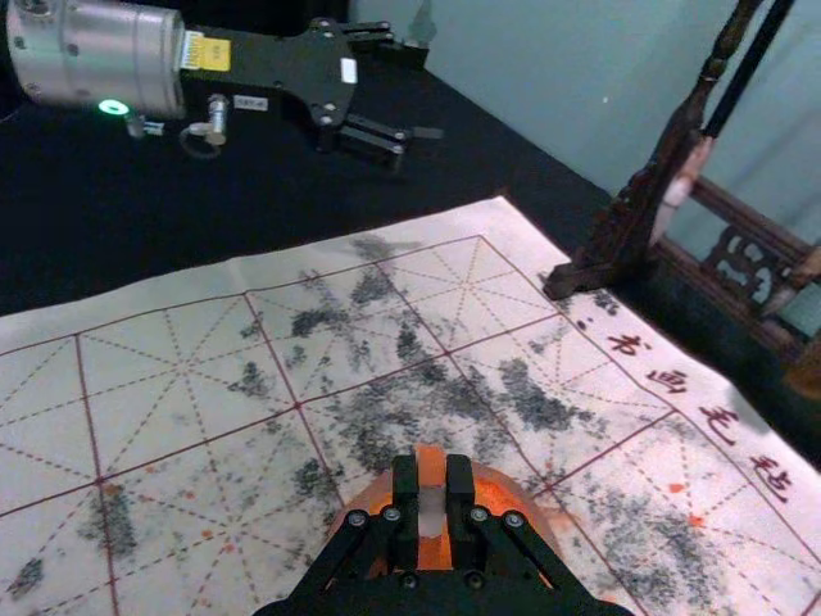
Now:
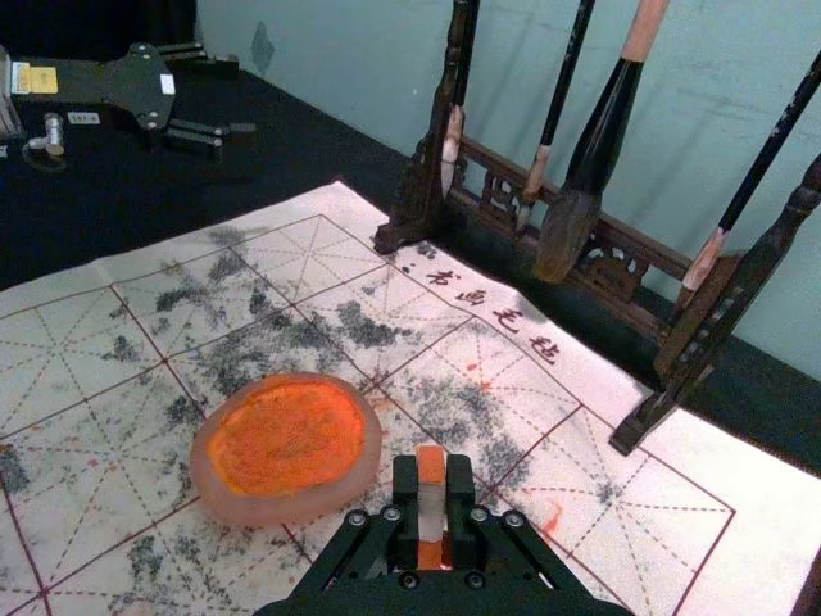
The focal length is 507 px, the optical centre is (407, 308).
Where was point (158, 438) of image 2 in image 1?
[283, 514]
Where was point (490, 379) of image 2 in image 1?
[703, 512]
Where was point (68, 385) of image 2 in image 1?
[189, 418]
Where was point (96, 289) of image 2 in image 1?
[229, 296]
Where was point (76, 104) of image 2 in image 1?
[246, 86]
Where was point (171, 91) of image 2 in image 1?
[352, 80]
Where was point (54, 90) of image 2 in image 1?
[225, 67]
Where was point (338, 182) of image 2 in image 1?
[499, 197]
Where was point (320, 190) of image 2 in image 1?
[479, 204]
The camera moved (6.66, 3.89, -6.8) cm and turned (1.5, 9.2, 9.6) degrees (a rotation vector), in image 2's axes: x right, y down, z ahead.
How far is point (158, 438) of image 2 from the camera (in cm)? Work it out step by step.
Same point in image 1: (283, 514)
Lens distortion: small
With the camera's turn undone = (283, 514) rotated by (-1.5, -9.2, -9.6) degrees = (231, 566)
Disparity in y = 566 − 438 = 128 px
Pixels from centre = 566 − 308 = 258 px
Depth = (focal length × move down − pixels from centre × move ahead) ÷ disparity = (507 × 3.89 − 258 × (-6.8)) ÷ 128 = (1972.23 − (-1754.4)) ÷ 128 = 3726.63 ÷ 128 = 29.1 cm
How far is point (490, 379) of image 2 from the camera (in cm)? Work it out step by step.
Same point in image 1: (703, 512)
Lens distortion: small
With the camera's turn undone = (703, 512) rotated by (-1.5, -9.2, -9.6) degrees = (633, 468)
Disparity in x = 633 − 490 = 143 px
Pixels from centre = 633 − 407 = 226 px
Depth = (focal length × move right − pixels from centre × move ahead) ÷ disparity = (507 × 6.66 − 226 × (-6.8)) ÷ 143 = (3376.62 − (-1536.8)) ÷ 143 = 4913.42 ÷ 143 = 34.4 cm
